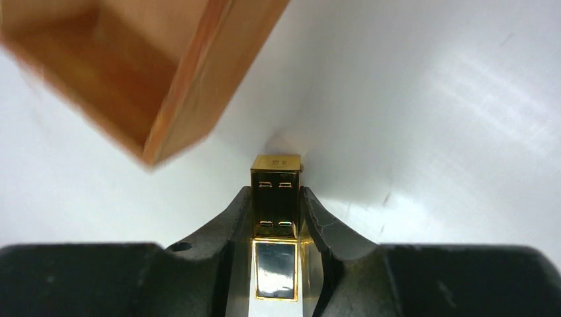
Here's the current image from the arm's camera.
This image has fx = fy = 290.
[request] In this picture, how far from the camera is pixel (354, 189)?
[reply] 0.144 m
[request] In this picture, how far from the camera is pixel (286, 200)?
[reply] 0.134 m
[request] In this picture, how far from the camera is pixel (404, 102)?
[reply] 0.121 m
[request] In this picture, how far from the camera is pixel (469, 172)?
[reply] 0.123 m
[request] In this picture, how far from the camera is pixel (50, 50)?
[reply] 0.132 m
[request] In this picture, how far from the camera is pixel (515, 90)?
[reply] 0.106 m
